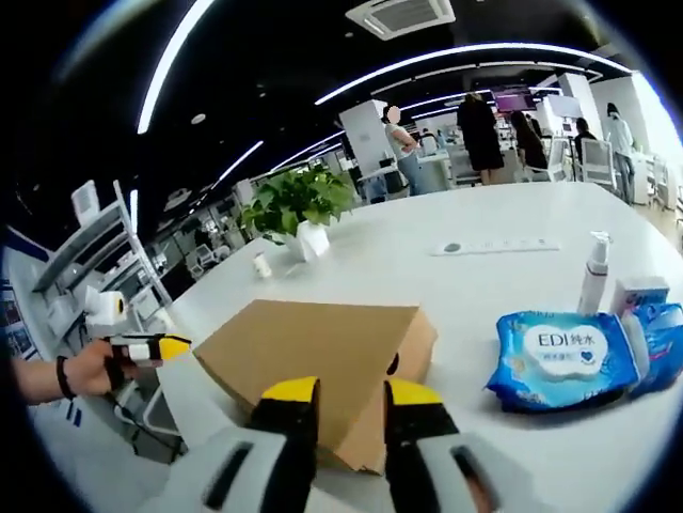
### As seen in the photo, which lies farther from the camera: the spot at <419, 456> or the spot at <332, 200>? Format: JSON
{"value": "spot at <332, 200>"}

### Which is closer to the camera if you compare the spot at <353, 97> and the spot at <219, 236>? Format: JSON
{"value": "spot at <353, 97>"}

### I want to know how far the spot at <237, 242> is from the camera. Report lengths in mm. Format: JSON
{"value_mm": 5329}

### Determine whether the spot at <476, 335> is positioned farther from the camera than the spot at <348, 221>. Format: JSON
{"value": false}

